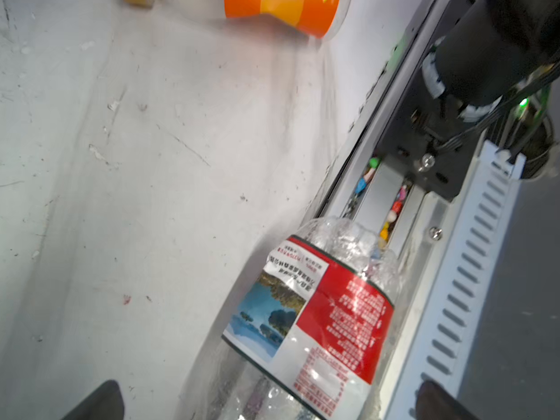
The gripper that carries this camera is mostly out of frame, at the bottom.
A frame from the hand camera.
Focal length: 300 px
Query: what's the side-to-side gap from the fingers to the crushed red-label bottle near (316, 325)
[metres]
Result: Right 0.022 metres
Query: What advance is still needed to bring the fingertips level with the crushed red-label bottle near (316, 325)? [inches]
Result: 1.8 inches
